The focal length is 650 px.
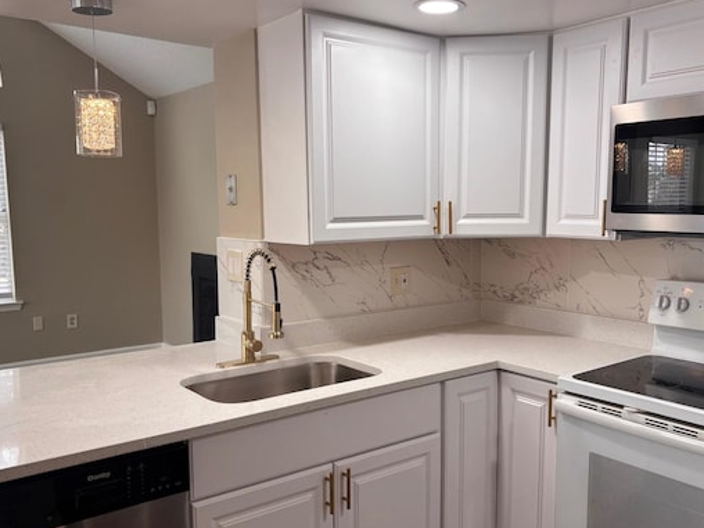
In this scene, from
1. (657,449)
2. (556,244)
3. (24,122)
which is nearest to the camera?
(657,449)

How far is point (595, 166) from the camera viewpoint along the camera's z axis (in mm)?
2302

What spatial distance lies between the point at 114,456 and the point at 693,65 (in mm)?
1995

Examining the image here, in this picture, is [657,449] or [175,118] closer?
[657,449]

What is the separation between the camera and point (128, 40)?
17.2ft

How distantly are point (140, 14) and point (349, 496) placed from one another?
170cm

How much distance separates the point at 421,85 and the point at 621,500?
5.17ft

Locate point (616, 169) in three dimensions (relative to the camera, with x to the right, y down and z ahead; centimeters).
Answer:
(89, -32, 217)

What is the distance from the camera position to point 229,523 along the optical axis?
1.72m

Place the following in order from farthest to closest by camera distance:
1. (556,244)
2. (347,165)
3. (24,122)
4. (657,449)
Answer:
(24,122)
(556,244)
(347,165)
(657,449)

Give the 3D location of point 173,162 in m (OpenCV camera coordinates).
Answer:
(-1.65, -0.94, 6.07)

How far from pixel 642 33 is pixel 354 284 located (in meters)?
1.39

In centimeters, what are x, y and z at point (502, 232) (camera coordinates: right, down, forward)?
(59, -12, 252)

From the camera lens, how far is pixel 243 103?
2521mm

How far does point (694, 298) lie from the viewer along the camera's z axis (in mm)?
2237

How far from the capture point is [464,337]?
270 centimetres

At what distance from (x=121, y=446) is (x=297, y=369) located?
949 millimetres

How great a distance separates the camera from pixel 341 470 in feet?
6.34

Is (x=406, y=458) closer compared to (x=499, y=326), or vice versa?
(x=406, y=458)

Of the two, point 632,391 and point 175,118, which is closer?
point 632,391

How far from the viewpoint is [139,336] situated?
6380 millimetres

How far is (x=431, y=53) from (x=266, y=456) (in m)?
1.59

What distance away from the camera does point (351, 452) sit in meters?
1.96
